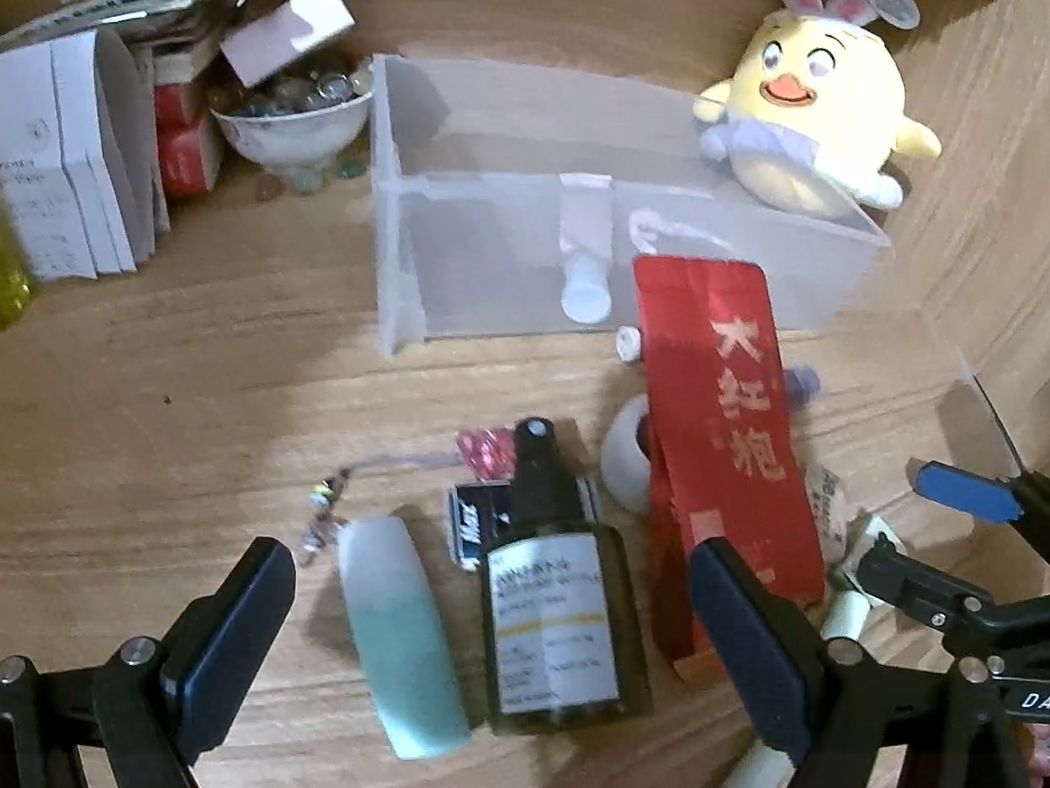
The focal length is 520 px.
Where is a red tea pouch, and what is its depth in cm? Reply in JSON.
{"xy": [723, 462], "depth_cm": 14.9}
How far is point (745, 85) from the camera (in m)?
0.32
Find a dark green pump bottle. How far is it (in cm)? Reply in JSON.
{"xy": [559, 611], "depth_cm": 11.3}
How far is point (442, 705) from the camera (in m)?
0.12
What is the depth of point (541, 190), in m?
0.16
